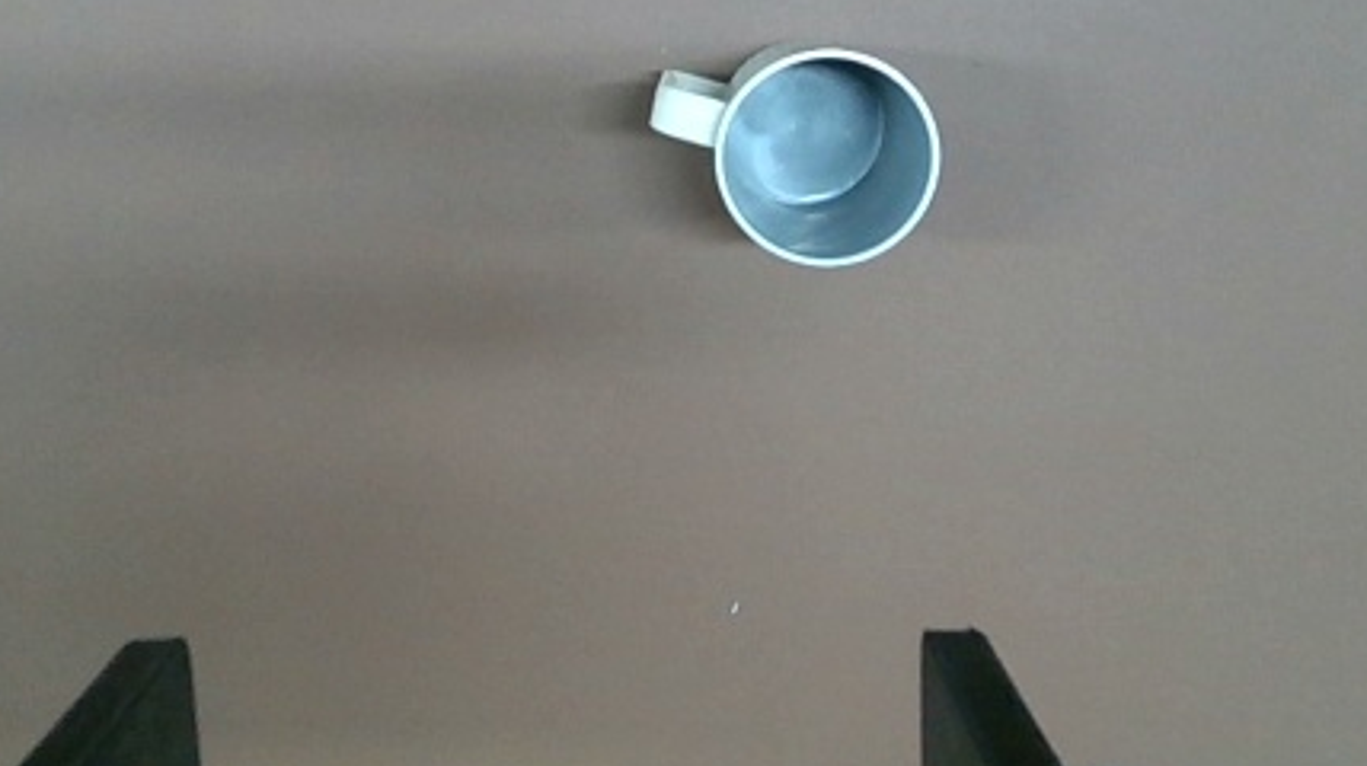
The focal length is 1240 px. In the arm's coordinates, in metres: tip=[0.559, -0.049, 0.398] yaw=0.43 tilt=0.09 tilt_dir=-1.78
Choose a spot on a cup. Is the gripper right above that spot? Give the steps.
Cup: pixel (822, 142)
Spot straight below the gripper: (656, 172)
Offset right in the picture ≈ 0.073 m
Offset up in the picture ≈ 0.014 m
Picture right, in the arm's axes = (cos(yaw), sin(yaw)) = (cos(0.43), sin(0.43)) = (0.909, 0.417)
Picture up, in the arm's axes = (-sin(yaw), cos(yaw)) = (-0.417, 0.909)
Move = offset right * picture right + offset up * picture up = 0.073 * (0.909, 0.417) + 0.014 * (-0.417, 0.909) = (0.061, 0.043) m
Goal = tip + move = (0.559, -0.049) + (0.061, 0.043) = (0.620, -0.006) m
Distance to move = sqrt(0.061^2 + 0.043^2) = 0.075 m
Lined up (within 0.02 m)? 0.075 >= 0.02, so no
